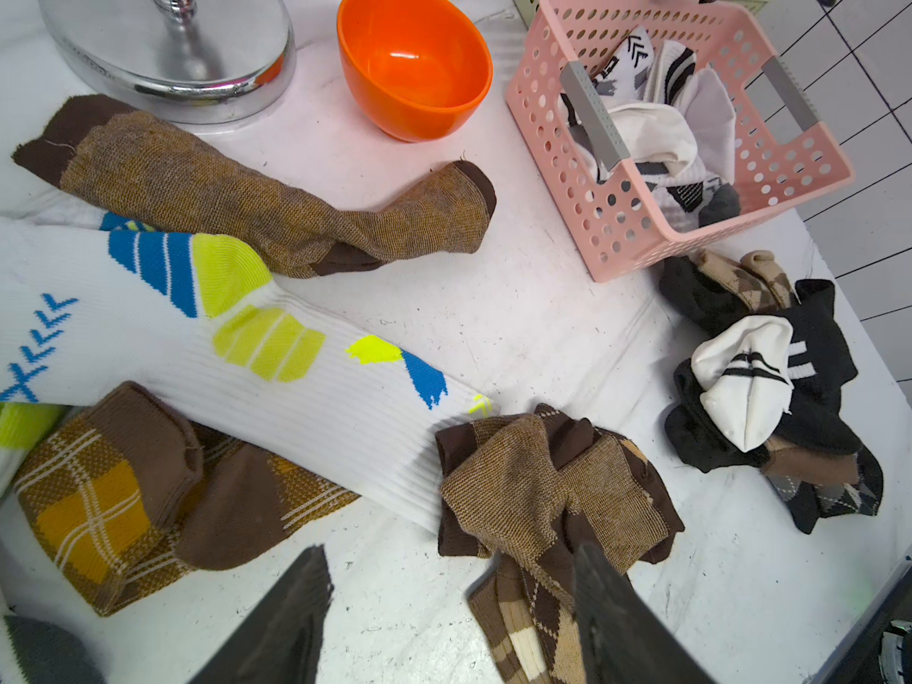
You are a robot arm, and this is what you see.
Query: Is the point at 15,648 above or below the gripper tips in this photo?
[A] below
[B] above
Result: [A] below
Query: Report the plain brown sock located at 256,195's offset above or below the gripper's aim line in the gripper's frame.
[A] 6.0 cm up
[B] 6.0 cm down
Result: [A] 6.0 cm up
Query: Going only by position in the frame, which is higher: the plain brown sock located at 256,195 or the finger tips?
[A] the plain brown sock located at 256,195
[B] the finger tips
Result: [A] the plain brown sock located at 256,195
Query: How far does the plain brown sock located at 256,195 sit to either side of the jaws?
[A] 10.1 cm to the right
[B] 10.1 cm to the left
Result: [B] 10.1 cm to the left
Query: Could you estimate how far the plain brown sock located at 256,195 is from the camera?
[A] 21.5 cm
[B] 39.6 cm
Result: [A] 21.5 cm
